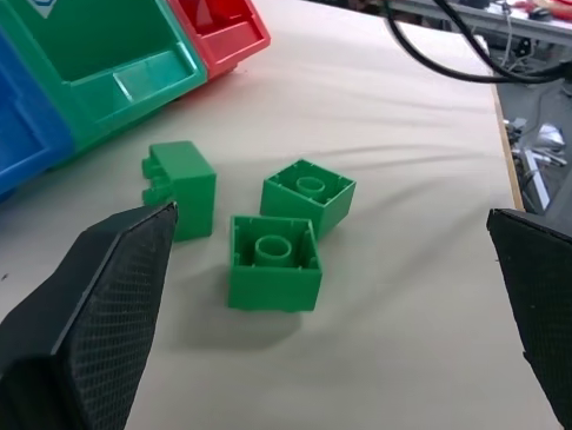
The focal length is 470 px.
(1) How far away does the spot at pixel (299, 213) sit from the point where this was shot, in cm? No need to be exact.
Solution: 20 cm
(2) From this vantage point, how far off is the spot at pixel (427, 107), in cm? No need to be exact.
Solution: 38 cm
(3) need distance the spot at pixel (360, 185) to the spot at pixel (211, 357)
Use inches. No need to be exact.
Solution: 5 in
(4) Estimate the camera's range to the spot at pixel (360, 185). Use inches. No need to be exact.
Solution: 10 in
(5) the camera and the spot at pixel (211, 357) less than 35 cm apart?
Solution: yes
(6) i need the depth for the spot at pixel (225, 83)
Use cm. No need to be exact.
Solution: 36 cm
